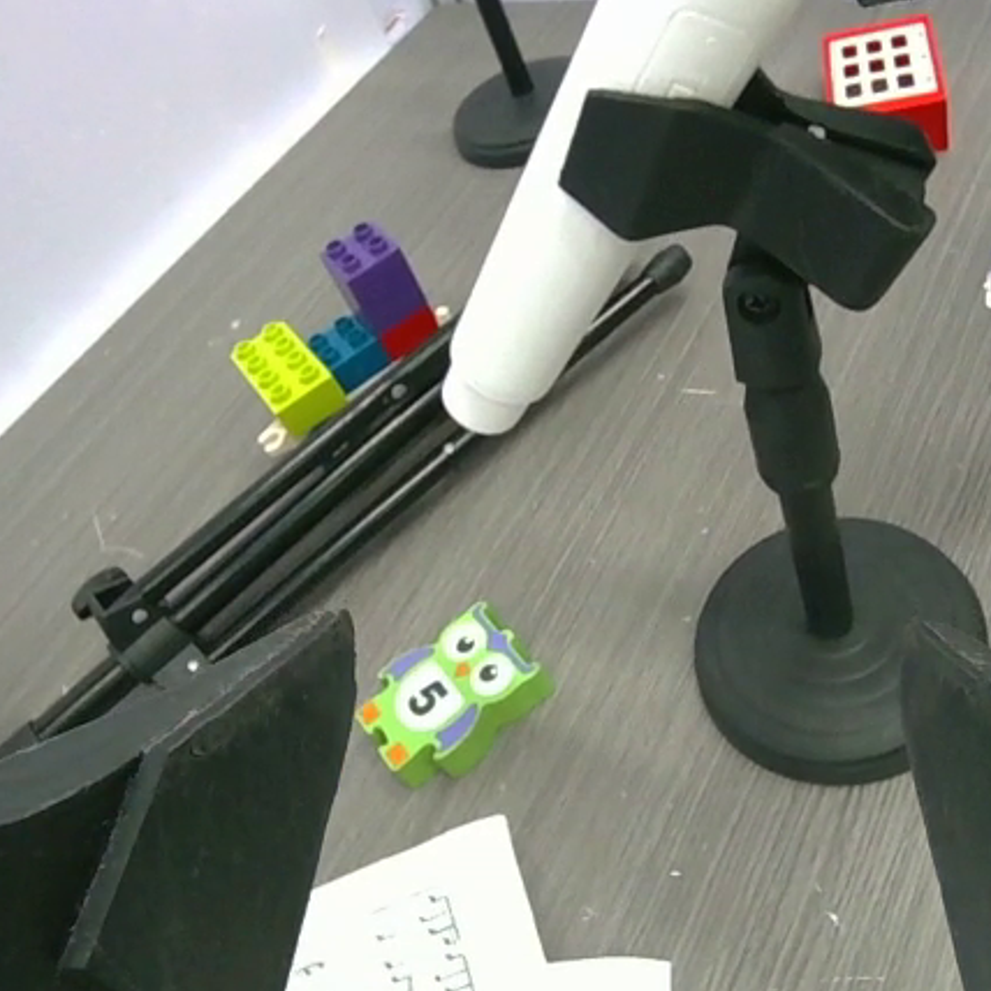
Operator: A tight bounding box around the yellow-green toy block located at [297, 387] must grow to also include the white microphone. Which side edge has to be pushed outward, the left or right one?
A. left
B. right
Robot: B. right
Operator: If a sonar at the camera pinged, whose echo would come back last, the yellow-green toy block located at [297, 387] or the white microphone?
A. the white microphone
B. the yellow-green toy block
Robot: B. the yellow-green toy block
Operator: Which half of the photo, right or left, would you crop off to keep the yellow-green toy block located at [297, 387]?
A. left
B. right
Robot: B. right
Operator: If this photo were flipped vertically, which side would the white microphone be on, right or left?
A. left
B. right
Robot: B. right
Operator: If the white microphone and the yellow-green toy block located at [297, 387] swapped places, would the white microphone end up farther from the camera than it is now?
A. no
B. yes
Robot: B. yes
